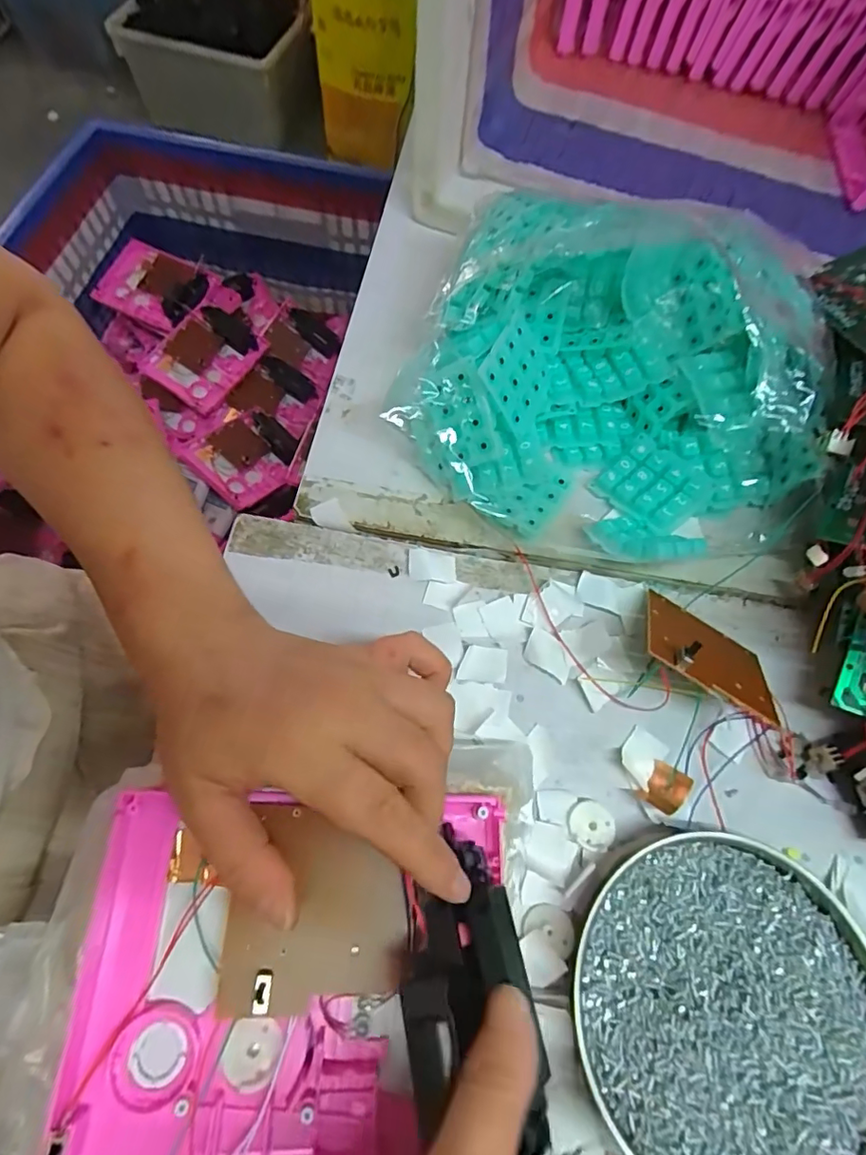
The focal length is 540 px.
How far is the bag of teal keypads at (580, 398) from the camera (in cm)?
32.5
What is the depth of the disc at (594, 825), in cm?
27.4
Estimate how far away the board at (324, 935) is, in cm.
22.2
